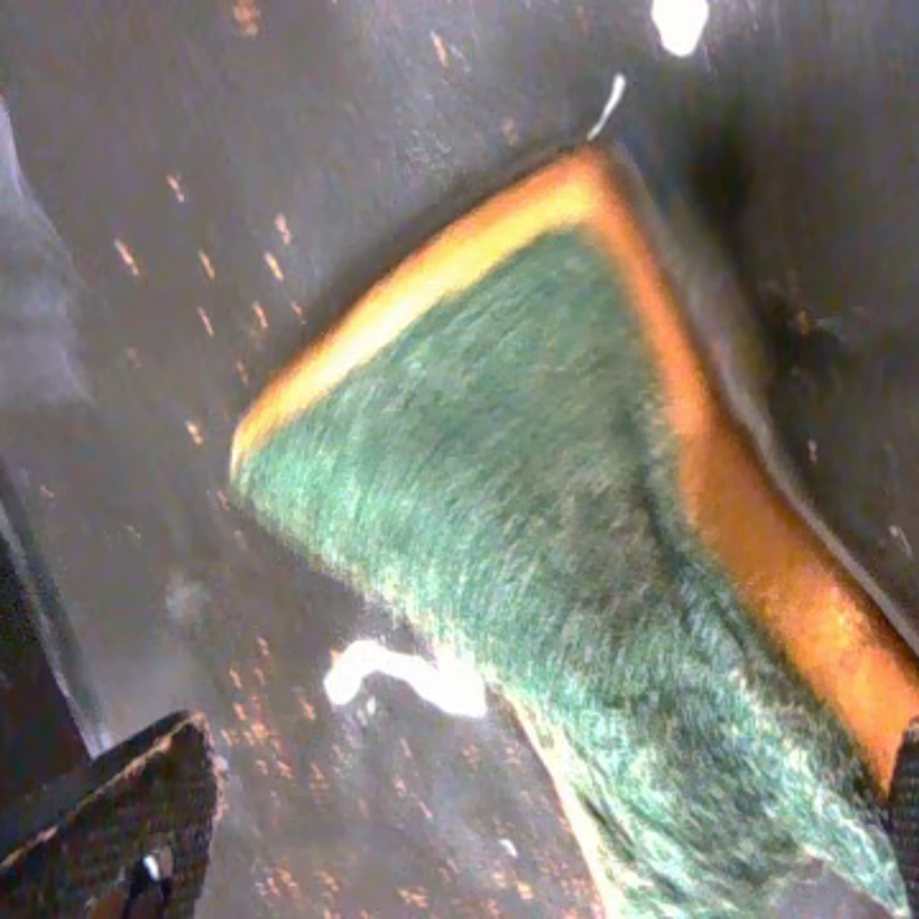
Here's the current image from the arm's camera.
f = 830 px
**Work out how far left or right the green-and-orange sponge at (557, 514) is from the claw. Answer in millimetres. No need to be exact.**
right by 1

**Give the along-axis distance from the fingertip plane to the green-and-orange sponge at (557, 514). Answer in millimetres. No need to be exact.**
26

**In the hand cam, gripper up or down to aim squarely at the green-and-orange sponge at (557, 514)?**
up

